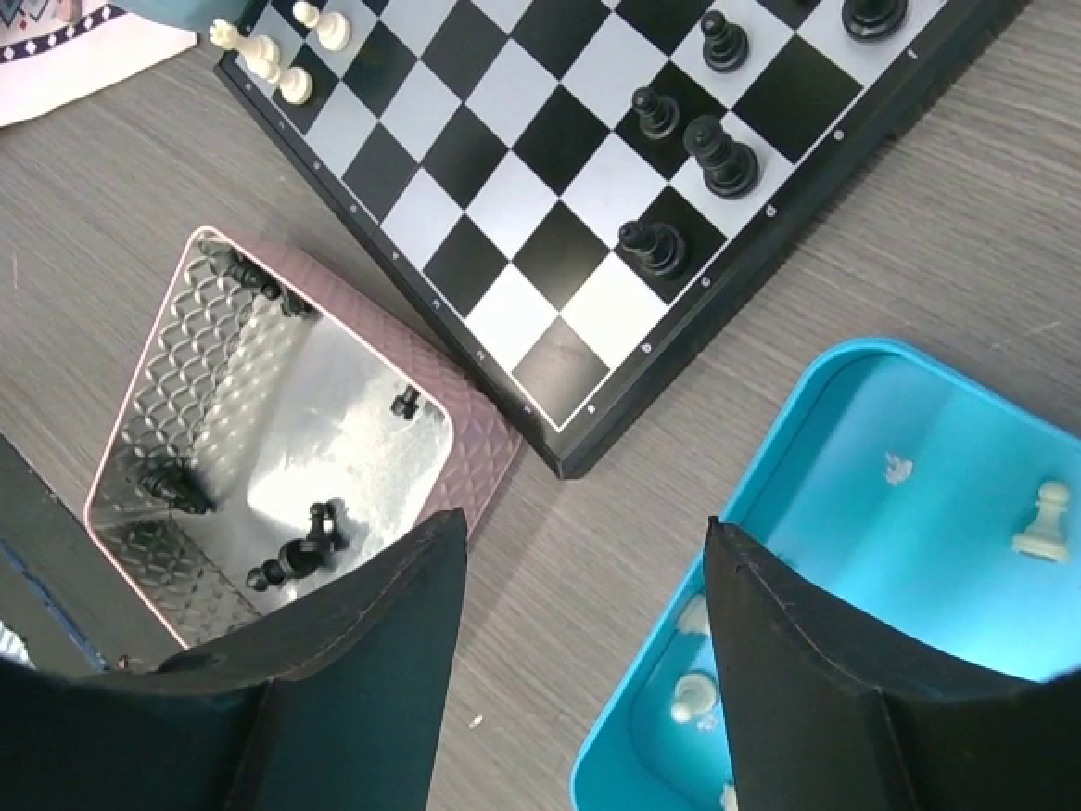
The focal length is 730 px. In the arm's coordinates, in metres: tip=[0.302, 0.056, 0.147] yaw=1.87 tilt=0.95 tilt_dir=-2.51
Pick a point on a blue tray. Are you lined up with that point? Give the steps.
Blue tray: at (896, 474)
Spot straight below the gripper: (735, 496)
Offset right in the image ~ 0.056 m
Offset up in the image ~ 0.010 m
Image right, in the arm's axes = (cos(yaw), sin(yaw)) = (cos(1.87), sin(1.87)) = (-0.295, 0.956)
Image up, in the arm's axes = (-sin(yaw), cos(yaw)) = (-0.956, -0.295)
Move = offset right * image right + offset up * image up = 0.056 * (-0.295, 0.956) + 0.010 * (-0.956, -0.295) = (-0.026, 0.051) m
Target = tip + move = (0.302, 0.056) + (-0.026, 0.051) = (0.276, 0.107) m
Distance to move = sqrt((-0.026)**2 + 0.051**2) = 0.057 m
Lined up (within 0.02 m)? 0.057 >= 0.02, so no
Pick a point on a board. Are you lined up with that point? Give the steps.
Board: at (471, 138)
Spot straight below the gripper: (735, 496)
Offset right in the image ~ -0.106 m
Offset up in the image ~ 0.145 m
Image right, in the arm's axes = (cos(yaw), sin(yaw)) = (cos(1.87), sin(1.87)) = (-0.295, 0.956)
Image up, in the arm's axes = (-sin(yaw), cos(yaw)) = (-0.956, -0.295)
Move = offset right * image right + offset up * image up = -0.106 * (-0.295, 0.956) + 0.145 * (-0.956, -0.295) = (-0.107, -0.144) m
Target = tip + move = (0.302, 0.056) + (-0.107, -0.144) = (0.195, -0.088) m
Distance to move = sqrt((-0.107)**2 + (-0.144)**2) = 0.179 m
Lined up (within 0.02 m)? 0.179 >= 0.02, so no
